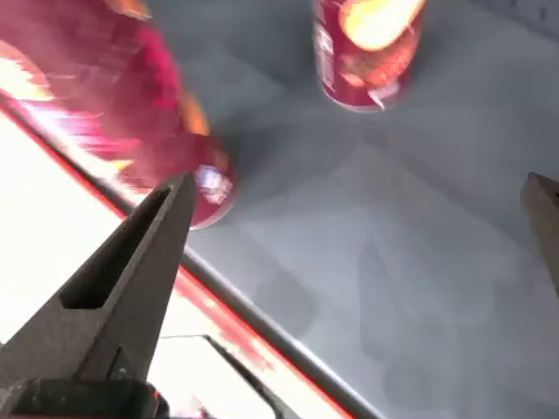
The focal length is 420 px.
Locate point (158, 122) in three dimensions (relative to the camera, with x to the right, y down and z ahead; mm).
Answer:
(-49, -36, 178)

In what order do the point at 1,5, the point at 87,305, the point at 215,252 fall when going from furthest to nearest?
the point at 215,252 → the point at 1,5 → the point at 87,305

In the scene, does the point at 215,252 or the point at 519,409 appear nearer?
the point at 519,409

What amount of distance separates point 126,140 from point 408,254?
6.52 inches

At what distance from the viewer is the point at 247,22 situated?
0.337 metres

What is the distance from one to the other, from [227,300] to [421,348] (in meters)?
0.115

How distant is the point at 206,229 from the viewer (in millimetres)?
276

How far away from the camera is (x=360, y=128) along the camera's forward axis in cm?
28.5

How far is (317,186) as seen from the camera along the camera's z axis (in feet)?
0.899

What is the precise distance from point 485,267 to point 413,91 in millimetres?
131

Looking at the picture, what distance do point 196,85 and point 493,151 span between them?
21.7 centimetres

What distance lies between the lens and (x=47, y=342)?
2.90 inches

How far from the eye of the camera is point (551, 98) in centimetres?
27.1

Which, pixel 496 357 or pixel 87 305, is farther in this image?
pixel 496 357

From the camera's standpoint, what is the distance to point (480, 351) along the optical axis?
223 mm

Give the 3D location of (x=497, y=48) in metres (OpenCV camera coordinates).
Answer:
(0.159, -0.118, 0.292)

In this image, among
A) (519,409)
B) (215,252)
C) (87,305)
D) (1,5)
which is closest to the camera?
(87,305)

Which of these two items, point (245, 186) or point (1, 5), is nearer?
point (1, 5)

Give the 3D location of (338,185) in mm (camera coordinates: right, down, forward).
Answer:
(38, -15, 272)

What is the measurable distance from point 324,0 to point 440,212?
5.52 inches

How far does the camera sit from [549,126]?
265 mm

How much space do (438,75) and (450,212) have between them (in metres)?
0.105

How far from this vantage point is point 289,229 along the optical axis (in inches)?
10.49
